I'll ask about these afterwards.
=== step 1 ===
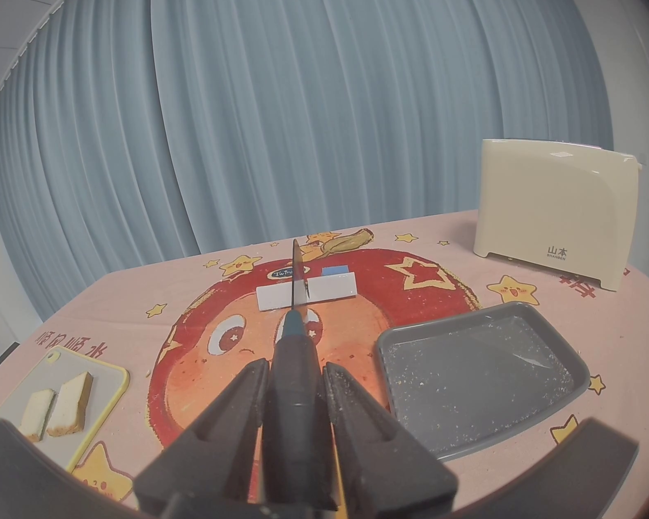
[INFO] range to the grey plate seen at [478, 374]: 13cm
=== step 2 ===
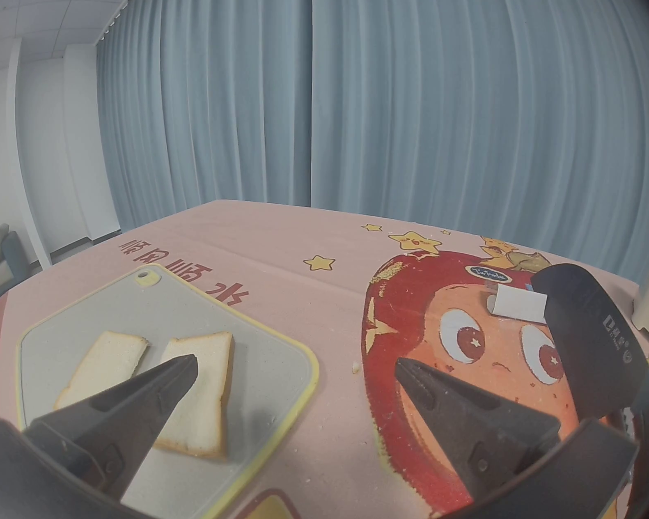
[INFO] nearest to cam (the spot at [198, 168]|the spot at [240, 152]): the spot at [240, 152]
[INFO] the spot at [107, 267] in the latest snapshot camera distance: 21cm
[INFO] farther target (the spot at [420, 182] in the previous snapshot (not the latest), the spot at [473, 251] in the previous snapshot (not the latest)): the spot at [420, 182] in the previous snapshot (not the latest)
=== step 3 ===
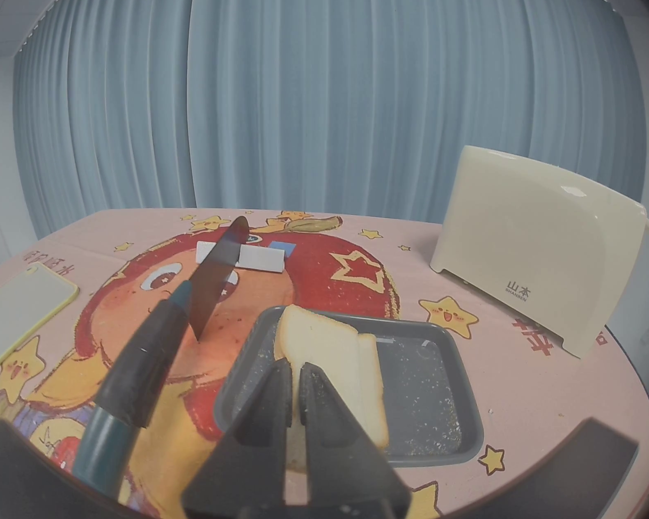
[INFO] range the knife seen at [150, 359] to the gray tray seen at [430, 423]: 16cm
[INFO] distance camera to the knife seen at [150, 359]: 7cm
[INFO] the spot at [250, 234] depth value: 34cm
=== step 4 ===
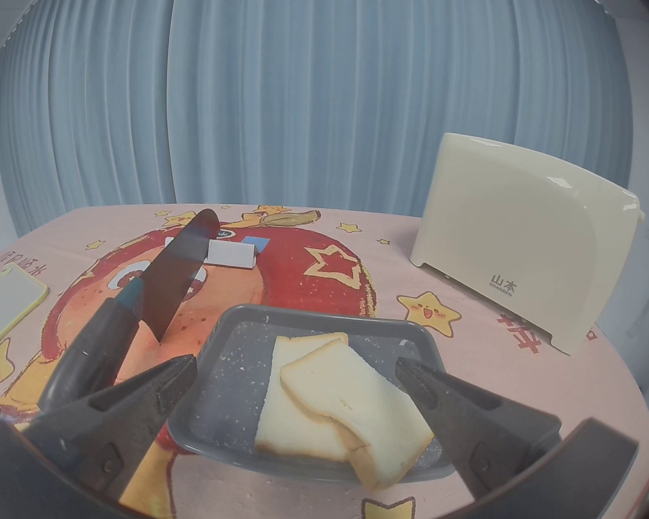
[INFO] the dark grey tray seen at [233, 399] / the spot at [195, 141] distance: 105cm
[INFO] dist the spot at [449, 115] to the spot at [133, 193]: 162cm
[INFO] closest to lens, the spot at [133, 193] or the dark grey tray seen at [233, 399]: the dark grey tray seen at [233, 399]
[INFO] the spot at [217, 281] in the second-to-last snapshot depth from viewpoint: 18cm
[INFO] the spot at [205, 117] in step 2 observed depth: 101cm
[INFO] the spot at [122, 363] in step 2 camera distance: 10cm
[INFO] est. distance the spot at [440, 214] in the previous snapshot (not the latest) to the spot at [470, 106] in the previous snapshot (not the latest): 50cm
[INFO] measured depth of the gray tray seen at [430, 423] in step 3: 11cm
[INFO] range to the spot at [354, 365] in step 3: 10cm
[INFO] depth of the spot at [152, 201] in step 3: 98cm
